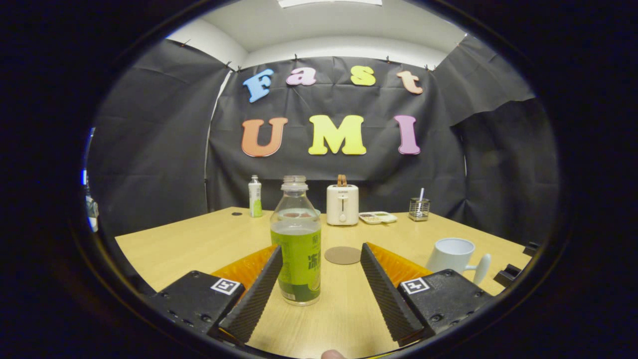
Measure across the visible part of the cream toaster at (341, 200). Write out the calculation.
Real size ≈ 12.2 cm
Endpoints: (326, 200), (358, 200)
Size in the image = 358 - 326 = 32 px
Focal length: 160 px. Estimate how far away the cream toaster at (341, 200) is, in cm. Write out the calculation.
Distance from the camera = focal length · real size / size in the image = 160 · 12.2 / 32 = 61.0 cm
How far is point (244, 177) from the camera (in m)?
0.900
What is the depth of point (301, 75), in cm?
92.2
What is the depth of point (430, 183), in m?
0.848
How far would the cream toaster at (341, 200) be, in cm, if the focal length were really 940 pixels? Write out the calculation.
Distance from the camera = focal length · real size / size in the image = 940 · 12.2 / 32 = 358.4 cm
